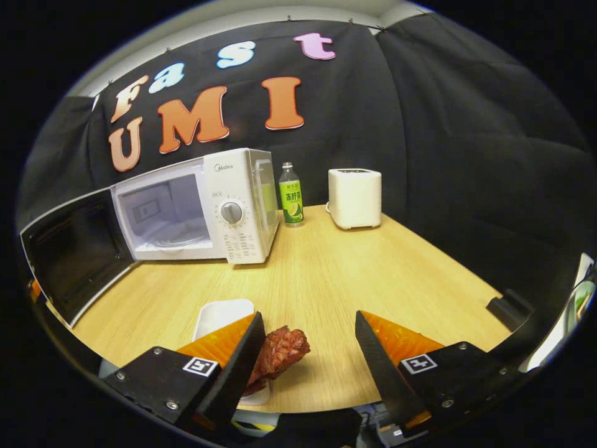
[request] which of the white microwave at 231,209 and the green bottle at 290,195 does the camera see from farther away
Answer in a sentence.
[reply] The green bottle is the more distant one.
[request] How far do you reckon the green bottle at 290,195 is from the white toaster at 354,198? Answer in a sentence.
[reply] It comes to 18.5 centimetres.
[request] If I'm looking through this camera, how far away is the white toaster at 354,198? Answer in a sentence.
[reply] Its depth is about 47.3 centimetres.
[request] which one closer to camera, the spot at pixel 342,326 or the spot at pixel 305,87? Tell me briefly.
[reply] the spot at pixel 342,326
